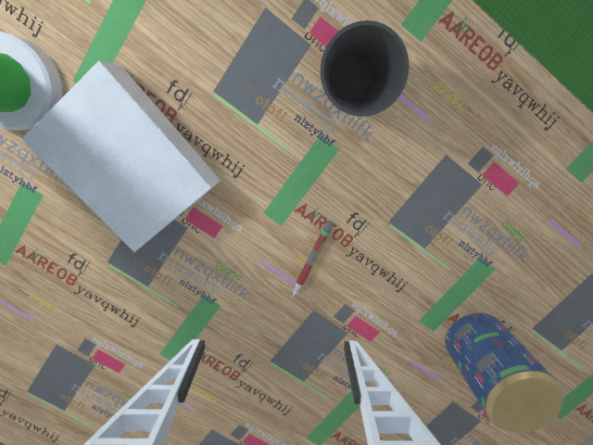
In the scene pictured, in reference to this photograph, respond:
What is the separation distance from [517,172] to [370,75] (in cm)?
19.2

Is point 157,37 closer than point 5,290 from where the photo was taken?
Yes

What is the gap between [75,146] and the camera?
33.6cm

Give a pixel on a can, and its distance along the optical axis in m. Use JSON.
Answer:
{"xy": [503, 374], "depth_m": 0.341}

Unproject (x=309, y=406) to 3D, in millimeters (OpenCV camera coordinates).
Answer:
(17, 249, 480)

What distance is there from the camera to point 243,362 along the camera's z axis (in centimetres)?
46.0

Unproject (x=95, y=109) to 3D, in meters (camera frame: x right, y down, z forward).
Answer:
(-0.185, -0.104, 0.326)

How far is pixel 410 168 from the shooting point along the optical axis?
383mm

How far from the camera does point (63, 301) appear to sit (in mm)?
435

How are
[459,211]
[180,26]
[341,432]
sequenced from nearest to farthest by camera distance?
[180,26] < [459,211] < [341,432]

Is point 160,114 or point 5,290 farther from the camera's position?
point 5,290

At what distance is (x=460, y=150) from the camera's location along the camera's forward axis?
1.236 feet

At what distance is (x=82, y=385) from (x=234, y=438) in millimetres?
218

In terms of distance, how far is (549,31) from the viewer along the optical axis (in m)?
1.00

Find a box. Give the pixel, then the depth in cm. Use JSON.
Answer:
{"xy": [120, 155], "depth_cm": 33.8}

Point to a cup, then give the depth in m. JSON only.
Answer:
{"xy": [364, 68], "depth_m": 0.349}

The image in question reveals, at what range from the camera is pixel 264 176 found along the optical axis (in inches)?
15.21

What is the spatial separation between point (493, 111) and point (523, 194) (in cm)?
9.9

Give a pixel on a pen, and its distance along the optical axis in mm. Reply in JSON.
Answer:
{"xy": [313, 256], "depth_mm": 404}

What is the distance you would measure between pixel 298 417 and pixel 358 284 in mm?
215

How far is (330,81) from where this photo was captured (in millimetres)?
353
